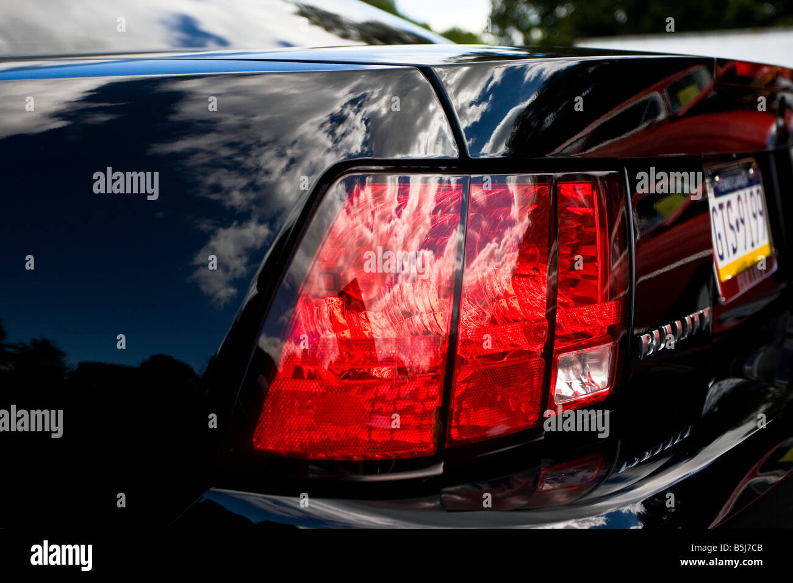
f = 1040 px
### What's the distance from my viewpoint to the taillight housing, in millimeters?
approx. 885mm

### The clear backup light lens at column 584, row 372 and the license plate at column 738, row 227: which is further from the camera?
the license plate

